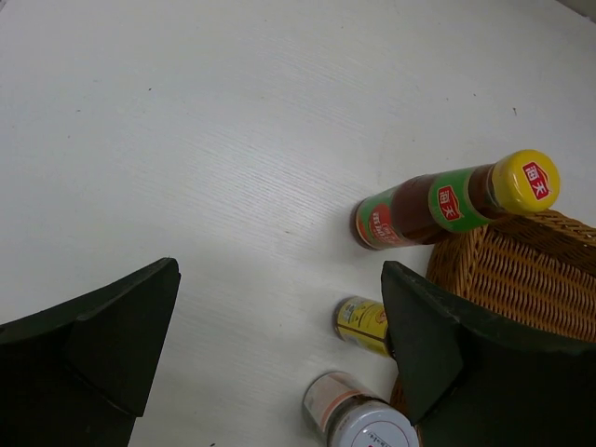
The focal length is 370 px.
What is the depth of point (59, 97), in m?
0.316
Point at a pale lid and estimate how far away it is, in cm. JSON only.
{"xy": [373, 424], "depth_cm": 24.7}
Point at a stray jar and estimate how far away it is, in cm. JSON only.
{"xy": [433, 207], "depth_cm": 23.8}
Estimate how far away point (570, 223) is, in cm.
34.6
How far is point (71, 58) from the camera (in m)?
0.322
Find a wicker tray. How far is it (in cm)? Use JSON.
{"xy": [526, 267], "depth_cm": 39.2}
